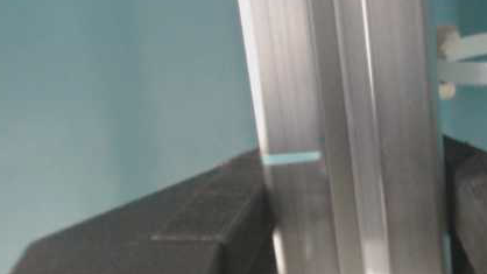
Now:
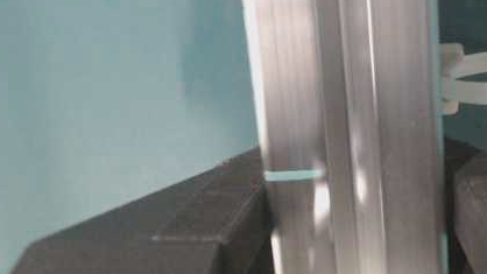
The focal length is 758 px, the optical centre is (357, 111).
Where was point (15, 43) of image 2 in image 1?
[123, 18]
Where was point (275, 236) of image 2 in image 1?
moved
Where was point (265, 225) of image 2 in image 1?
on the gripper
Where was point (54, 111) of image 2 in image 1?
[143, 56]
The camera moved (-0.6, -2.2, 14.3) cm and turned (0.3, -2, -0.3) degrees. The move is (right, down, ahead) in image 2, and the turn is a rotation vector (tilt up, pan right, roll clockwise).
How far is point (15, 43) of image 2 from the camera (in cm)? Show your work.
Match in image 1: (123, 18)
Lens distortion: small
With the camera's turn undone = (123, 18) rotated by (-0.3, 2, 0.3) degrees = (152, 22)
Shift in x = 152 - 15 = 137 px
Pixels from centre = 152 - 357 = -205 px
Depth = (focal length · move right - pixels from centre · move ahead) / shift = (758 · (-0.6) - (-205) · 14.3) / 137 = (-454.8 - (-2931.5)) / 137 = 2476.7 / 137 = 18.1 cm
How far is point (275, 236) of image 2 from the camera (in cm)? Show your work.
Match in image 1: it moved, so can't triangulate
Depth by eye ≈ 12.7 cm
